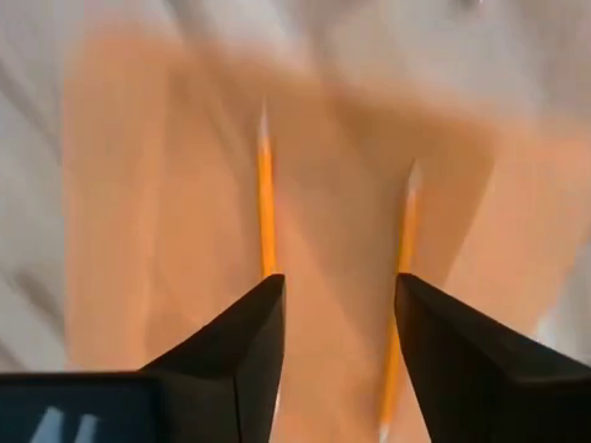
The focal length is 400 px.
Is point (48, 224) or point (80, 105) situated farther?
point (48, 224)

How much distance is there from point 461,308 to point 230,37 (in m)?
0.158

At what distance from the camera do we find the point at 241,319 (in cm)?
7.6

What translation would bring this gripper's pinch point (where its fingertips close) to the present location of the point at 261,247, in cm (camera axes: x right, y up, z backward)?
(-3.2, 0.4, -11.1)

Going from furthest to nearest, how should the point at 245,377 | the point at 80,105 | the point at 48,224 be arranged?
the point at 48,224 → the point at 80,105 → the point at 245,377

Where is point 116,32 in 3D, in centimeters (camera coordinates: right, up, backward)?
(-8.4, 8.8, -18.8)

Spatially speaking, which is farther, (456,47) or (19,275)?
(19,275)

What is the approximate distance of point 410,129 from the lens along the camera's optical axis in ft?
0.622

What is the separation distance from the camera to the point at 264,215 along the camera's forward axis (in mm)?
213

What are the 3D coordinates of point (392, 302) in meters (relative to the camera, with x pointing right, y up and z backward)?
(0.055, -0.046, -0.224)

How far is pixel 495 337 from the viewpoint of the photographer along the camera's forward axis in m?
0.068

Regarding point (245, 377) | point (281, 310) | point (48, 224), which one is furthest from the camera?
point (48, 224)

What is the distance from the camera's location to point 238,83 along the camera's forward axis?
0.190 meters

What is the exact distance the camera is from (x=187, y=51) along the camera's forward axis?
18.7 cm

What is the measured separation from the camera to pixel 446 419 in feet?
0.247

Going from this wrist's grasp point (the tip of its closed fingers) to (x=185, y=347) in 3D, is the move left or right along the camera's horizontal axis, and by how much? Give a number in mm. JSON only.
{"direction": "left", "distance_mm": 31}

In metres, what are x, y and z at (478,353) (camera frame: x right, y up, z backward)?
(0.030, -0.022, -0.064)

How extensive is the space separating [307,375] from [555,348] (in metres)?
0.147

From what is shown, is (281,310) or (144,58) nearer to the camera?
(281,310)

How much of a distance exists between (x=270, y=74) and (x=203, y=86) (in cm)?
3.3

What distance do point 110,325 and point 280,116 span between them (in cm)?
16.8

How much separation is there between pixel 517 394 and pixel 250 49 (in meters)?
0.174

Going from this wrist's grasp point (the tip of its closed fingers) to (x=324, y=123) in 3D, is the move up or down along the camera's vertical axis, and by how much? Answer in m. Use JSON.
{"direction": "up", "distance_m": 0.066}

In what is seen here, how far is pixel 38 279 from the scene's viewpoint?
0.799 feet

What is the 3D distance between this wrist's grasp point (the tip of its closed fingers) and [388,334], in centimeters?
13.8

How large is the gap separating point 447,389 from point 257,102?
155 millimetres

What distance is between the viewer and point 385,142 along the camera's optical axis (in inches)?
7.59
